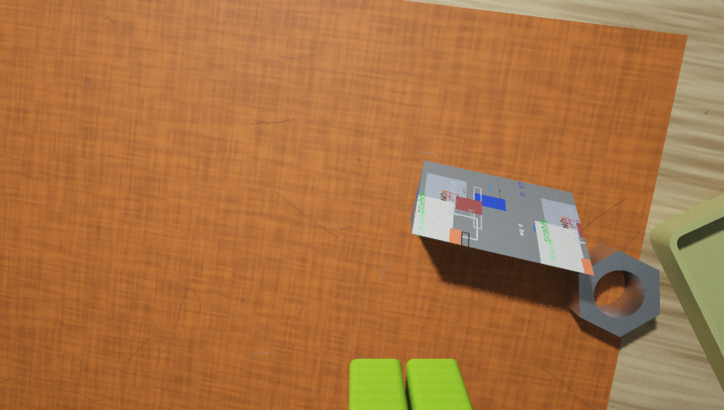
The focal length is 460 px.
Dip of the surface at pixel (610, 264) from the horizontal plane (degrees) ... 0 deg
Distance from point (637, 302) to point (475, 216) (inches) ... 3.2 inches
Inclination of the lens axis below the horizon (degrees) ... 83 deg
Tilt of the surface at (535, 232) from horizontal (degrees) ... 57 deg
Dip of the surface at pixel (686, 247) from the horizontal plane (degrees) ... 0 deg
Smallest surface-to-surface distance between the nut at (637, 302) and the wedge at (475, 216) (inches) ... 0.3 inches
